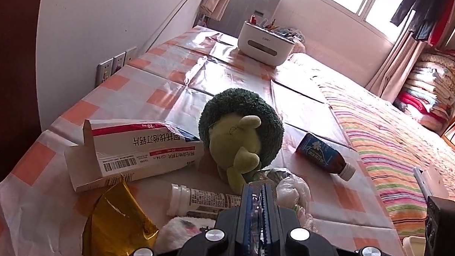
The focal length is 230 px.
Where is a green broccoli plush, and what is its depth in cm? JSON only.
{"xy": [240, 130], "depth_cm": 25.4}
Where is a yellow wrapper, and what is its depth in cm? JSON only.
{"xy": [117, 228], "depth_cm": 14.2}
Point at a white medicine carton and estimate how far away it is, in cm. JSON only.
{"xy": [128, 148], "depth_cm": 20.5}
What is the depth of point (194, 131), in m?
0.334
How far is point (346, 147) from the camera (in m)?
0.529
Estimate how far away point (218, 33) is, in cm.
95.1
